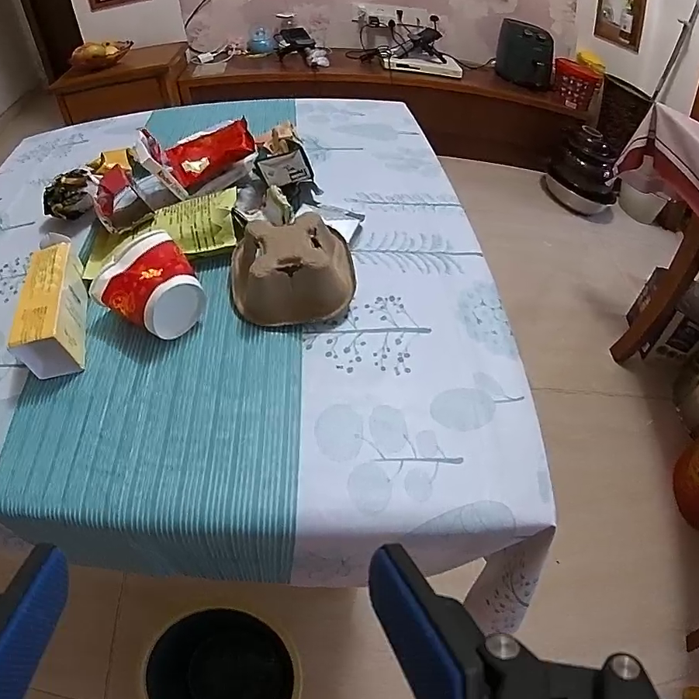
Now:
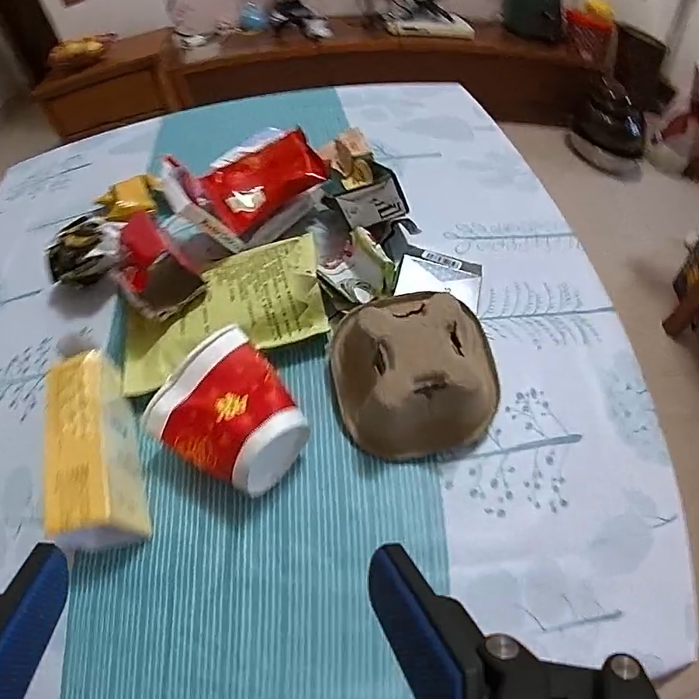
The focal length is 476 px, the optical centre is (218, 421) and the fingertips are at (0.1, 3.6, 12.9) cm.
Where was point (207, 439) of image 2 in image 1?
[131, 294]
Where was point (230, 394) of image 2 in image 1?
[152, 268]
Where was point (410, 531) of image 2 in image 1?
[272, 373]
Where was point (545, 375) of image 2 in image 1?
[406, 288]
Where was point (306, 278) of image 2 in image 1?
[223, 210]
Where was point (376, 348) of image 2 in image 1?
[256, 244]
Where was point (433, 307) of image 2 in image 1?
[301, 220]
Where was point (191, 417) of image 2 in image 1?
[123, 281]
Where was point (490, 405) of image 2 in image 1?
[346, 292]
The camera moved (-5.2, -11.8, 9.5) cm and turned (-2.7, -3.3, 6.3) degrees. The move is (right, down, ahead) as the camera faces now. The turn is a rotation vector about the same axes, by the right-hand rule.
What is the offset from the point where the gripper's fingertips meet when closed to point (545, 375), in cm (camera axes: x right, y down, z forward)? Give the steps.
In image 1: (406, 288)
Lens distortion: too large to triangulate
Estimated depth ≈ 26.1 cm
Right of the camera ≈ 21.8 cm
Down from the camera ≈ -3.1 cm
From the fingertips = (right, down, depth) - fingertips = (21.8, -3.1, 26.1) - (0.1, 3.6, 12.9) = (21.7, -6.7, 13.2) cm
Between the fingers? no
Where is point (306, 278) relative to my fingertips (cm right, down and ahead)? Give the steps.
In image 1: (223, 210)
Lens distortion: too large to triangulate
Estimated depth ≈ 29.9 cm
Right of the camera ≈ 5.8 cm
Down from the camera ≈ -9.4 cm
From the fingertips = (right, down, depth) - fingertips = (5.8, -9.4, 29.9) - (0.1, 3.6, 12.9) = (5.7, -13.0, 17.0) cm
Between the fingers? no
